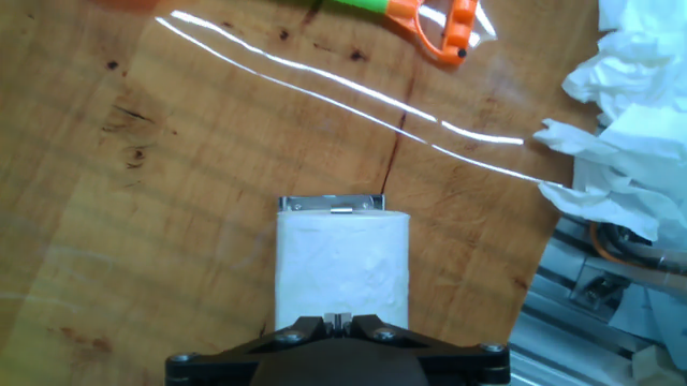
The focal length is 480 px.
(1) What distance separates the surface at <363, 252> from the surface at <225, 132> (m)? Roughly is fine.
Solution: 0.20 m
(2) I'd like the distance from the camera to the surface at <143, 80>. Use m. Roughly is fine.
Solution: 0.46 m
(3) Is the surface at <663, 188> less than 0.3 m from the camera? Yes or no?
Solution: no
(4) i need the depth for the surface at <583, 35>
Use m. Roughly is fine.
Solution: 0.48 m
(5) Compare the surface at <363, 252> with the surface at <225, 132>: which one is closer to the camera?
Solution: the surface at <363, 252>
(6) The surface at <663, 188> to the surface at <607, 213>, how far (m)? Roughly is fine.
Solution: 0.05 m
